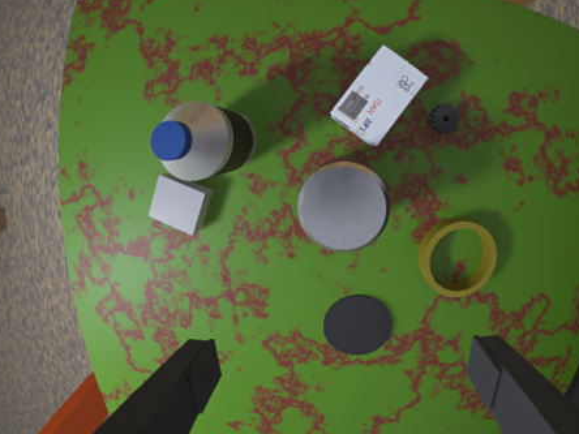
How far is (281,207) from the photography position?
0.378 metres

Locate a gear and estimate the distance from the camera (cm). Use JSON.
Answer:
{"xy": [447, 121], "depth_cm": 31.8}

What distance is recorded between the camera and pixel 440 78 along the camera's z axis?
0.323 metres

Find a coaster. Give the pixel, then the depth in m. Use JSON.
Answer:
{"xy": [357, 325], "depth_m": 0.391}

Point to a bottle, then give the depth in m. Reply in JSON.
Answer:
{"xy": [202, 141], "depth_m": 0.256}

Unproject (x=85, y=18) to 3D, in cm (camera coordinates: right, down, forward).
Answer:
(-30.2, -28.2, 36.5)

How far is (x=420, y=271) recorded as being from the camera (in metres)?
0.370

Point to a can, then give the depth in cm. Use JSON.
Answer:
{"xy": [343, 206], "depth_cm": 25.8}

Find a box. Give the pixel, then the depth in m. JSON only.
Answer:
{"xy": [378, 95], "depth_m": 0.290}

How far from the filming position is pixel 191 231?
1.220 feet

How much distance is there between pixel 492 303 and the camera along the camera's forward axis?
0.364 m

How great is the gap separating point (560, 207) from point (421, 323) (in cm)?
24.0

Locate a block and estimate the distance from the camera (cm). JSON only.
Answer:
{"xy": [180, 203], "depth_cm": 36.7}

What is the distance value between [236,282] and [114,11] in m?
0.404

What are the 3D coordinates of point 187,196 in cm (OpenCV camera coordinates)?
(-11.5, -2.4, 36.4)

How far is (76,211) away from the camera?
42.2 cm

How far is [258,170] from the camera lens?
37.3 centimetres

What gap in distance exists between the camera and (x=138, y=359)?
0.459 m
